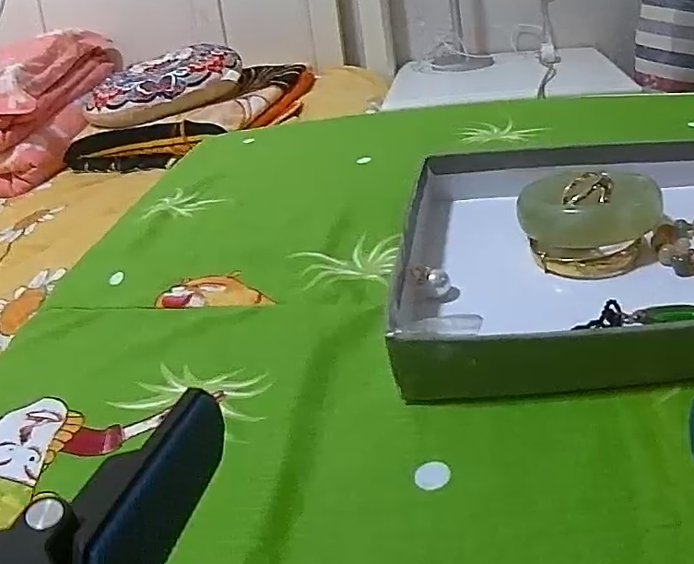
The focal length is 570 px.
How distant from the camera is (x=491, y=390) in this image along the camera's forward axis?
0.204m

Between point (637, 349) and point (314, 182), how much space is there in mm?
278

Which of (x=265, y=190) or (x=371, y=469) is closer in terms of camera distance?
(x=371, y=469)

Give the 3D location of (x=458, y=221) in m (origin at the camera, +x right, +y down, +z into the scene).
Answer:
(0.063, -0.034, 0.319)

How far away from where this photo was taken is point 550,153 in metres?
0.314

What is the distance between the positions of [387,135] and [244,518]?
0.357m

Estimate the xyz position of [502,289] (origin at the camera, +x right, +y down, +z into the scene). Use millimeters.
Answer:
(73, 4, 260)

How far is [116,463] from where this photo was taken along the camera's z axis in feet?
0.299

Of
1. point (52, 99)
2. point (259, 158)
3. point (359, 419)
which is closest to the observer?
point (359, 419)

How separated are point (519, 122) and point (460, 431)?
1.064 feet

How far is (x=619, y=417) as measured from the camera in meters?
0.185

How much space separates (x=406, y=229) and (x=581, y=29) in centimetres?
129.0

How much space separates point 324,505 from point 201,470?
87 millimetres

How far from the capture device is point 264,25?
4.484ft

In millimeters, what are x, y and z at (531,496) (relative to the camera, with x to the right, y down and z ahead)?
(57, 71, 169)

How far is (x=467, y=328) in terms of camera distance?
0.240 metres

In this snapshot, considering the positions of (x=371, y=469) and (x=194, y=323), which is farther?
(x=194, y=323)

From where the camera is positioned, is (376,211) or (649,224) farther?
(376,211)

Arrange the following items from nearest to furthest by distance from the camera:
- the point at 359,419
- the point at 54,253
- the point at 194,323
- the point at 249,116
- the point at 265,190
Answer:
1. the point at 359,419
2. the point at 194,323
3. the point at 265,190
4. the point at 54,253
5. the point at 249,116

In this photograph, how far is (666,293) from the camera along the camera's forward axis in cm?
22.9

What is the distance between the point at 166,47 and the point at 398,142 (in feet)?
4.111

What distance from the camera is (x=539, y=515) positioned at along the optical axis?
0.163m

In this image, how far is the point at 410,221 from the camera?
271 mm
